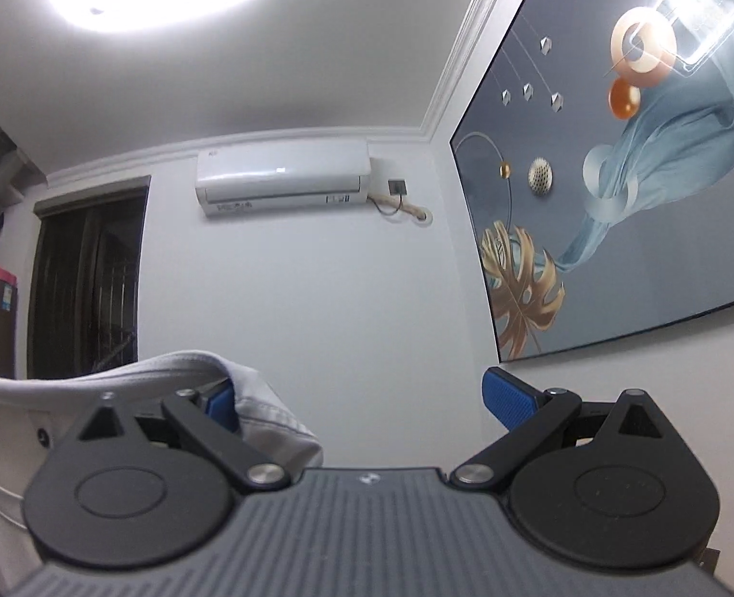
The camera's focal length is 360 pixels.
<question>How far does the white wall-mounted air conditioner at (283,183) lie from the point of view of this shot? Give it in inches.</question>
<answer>I'd say 58.1 inches.</answer>
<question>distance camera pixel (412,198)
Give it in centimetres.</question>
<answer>Somewhere near 173.9 centimetres.</answer>
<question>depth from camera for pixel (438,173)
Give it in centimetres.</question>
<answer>The camera is 174.1 centimetres from pixel (438,173).</answer>
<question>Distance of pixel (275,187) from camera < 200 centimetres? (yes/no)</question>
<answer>Yes.</answer>
